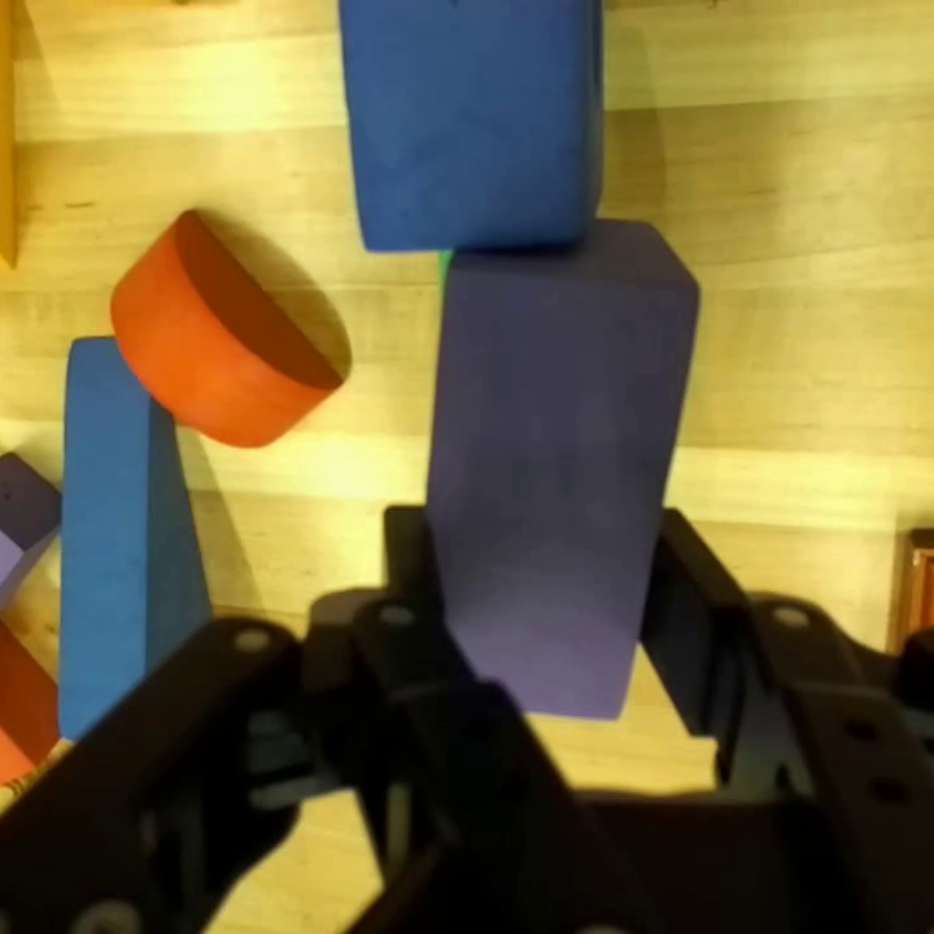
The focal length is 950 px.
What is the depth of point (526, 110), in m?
0.140
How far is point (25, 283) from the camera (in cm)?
35.3
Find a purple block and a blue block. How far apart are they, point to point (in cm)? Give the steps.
Purple block: pixel (570, 319), depth ≈ 13.7 cm
Blue block: pixel (472, 75), depth ≈ 14.0 cm
Offset across the image ≈ 3.9 cm
Depth offset = 14.0 − 13.7 = 0.3 cm
Total distance = √(offset across the image² + depth offset²) = √(3.9² + 0.3²) = 3.9 cm
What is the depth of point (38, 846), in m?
0.084
